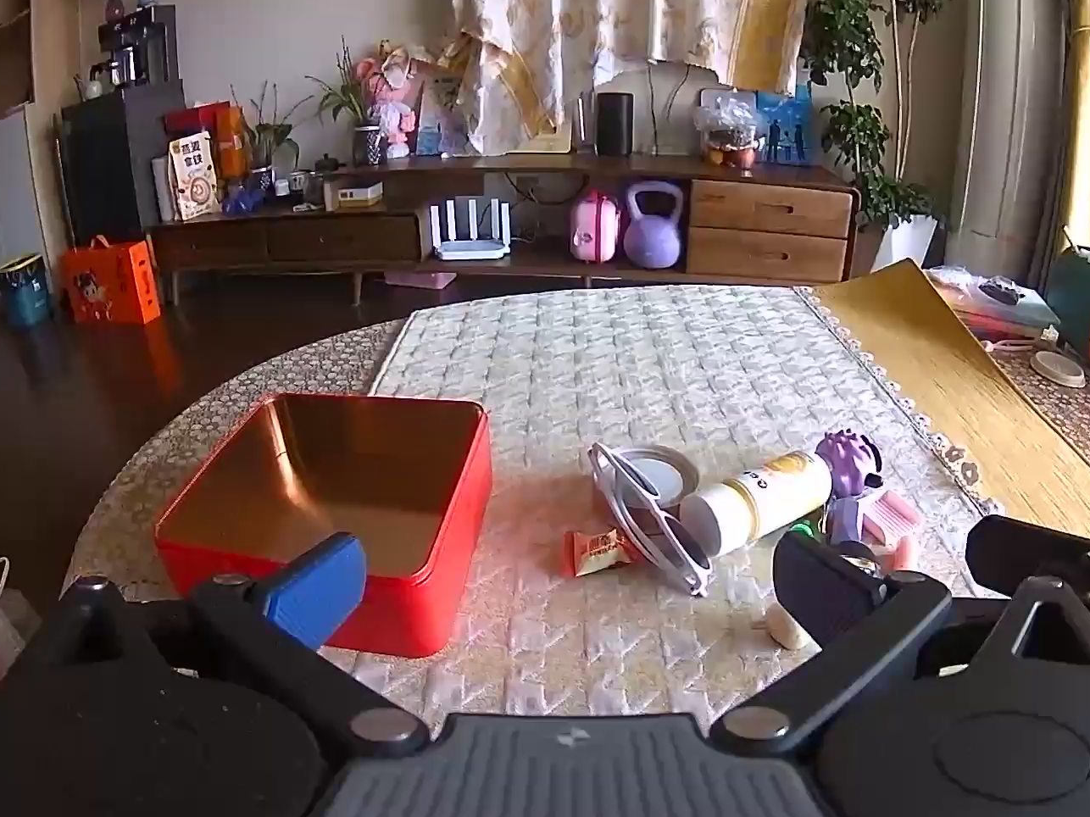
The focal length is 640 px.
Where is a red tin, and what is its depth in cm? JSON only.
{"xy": [322, 499], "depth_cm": 44.1}
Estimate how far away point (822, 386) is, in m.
0.605
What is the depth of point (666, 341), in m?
0.691
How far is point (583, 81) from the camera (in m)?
1.854
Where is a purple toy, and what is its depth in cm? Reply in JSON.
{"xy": [848, 458], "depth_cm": 42.6}
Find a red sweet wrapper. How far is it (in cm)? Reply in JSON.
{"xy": [597, 549], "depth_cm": 38.1}
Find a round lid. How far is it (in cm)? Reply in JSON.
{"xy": [662, 474], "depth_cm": 44.7}
